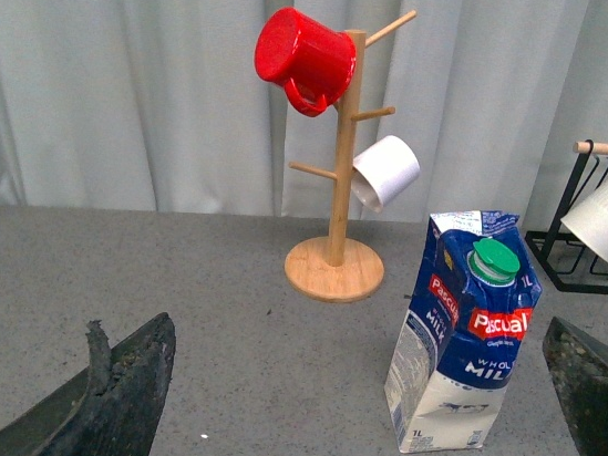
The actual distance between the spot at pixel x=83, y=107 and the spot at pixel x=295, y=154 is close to 299 millimeters.
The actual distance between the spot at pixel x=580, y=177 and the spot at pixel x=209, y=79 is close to 497 millimeters.
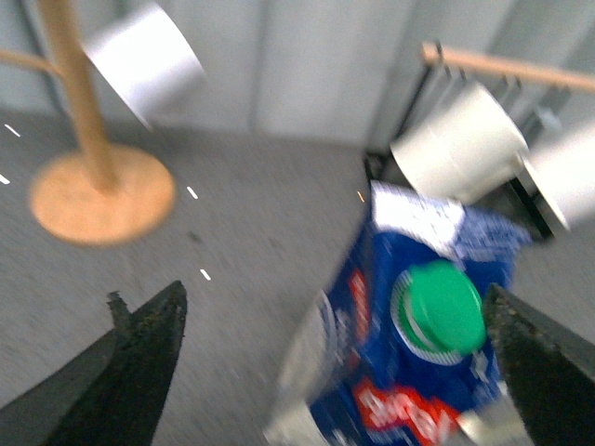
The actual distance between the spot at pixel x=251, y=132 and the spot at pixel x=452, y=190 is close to 269 millimeters.
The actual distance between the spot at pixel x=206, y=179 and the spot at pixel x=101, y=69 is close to 171 millimeters.
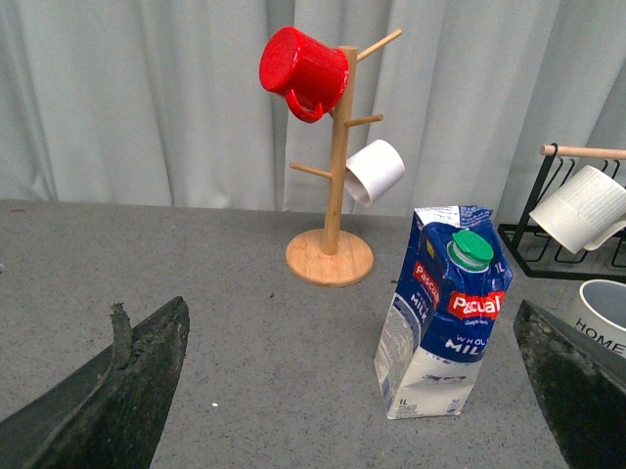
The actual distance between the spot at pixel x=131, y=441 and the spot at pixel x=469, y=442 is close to 374 millimeters.
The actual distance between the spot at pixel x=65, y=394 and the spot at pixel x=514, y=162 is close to 749 millimeters.
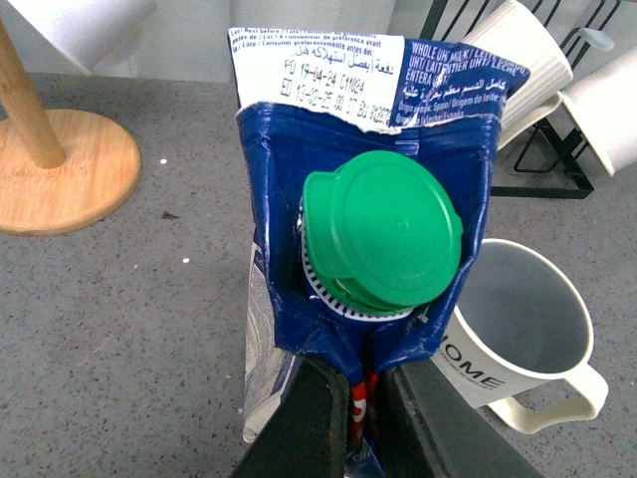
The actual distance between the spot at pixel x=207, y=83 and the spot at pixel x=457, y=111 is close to 404 millimeters.
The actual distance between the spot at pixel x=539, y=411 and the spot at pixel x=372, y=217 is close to 238 millimeters.
